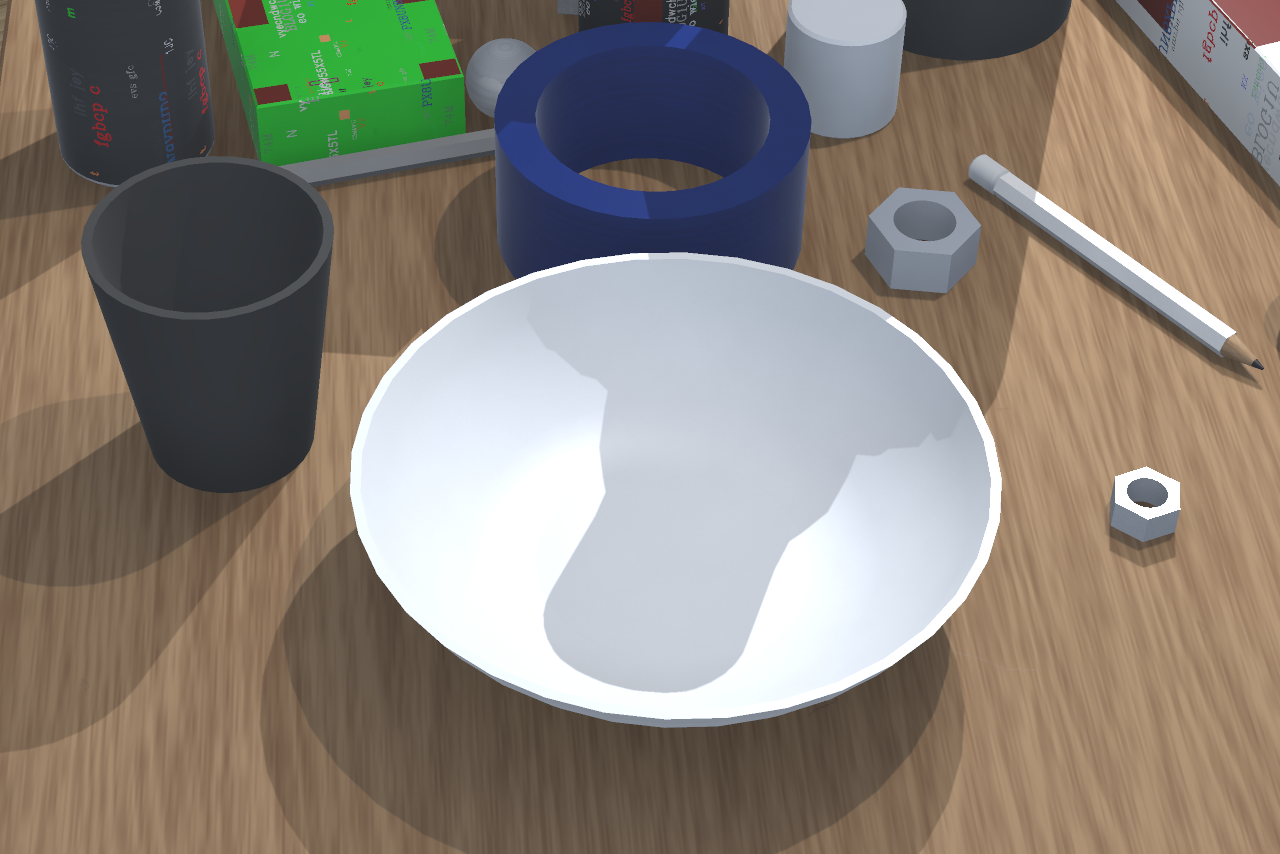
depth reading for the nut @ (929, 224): 897 mm
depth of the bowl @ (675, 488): 812 mm
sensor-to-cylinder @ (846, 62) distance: 916 mm
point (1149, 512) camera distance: 800 mm
